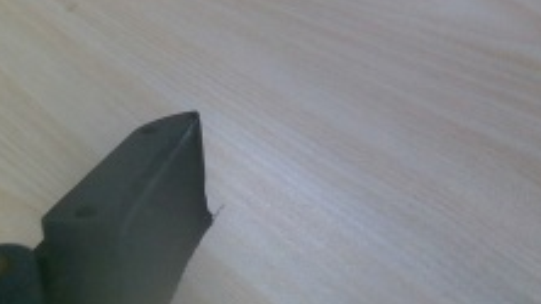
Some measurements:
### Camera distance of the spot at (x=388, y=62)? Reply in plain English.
The depth of the spot at (x=388, y=62) is 0.192 metres.

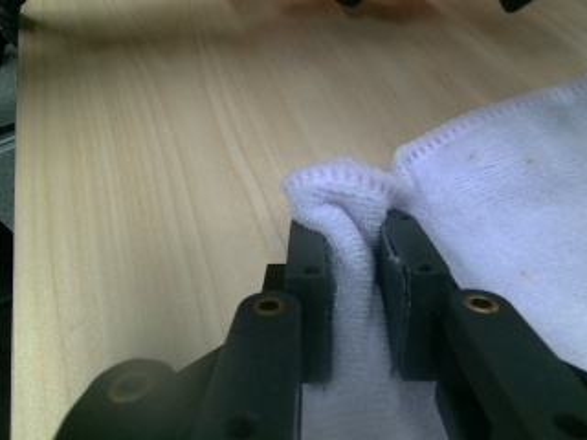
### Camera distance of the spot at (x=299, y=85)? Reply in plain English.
The depth of the spot at (x=299, y=85) is 0.165 metres.

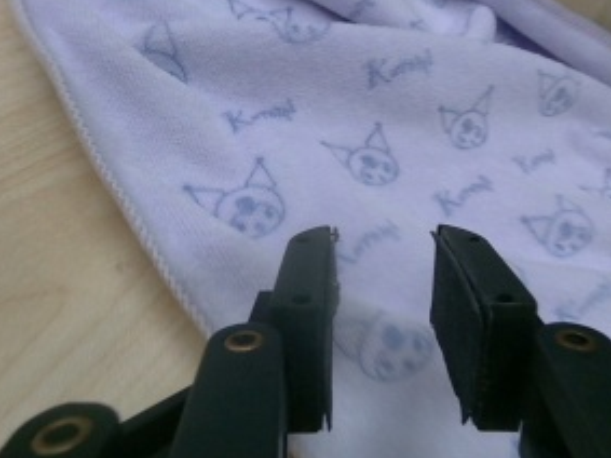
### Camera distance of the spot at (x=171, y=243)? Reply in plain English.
The depth of the spot at (x=171, y=243) is 0.105 metres.

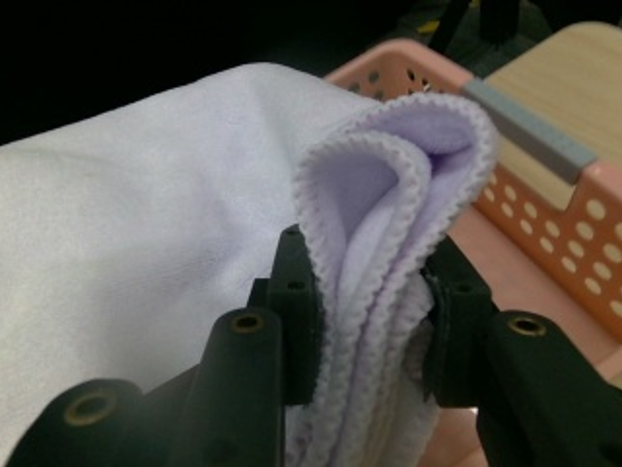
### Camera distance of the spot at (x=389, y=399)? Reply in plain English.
The depth of the spot at (x=389, y=399) is 0.082 metres.

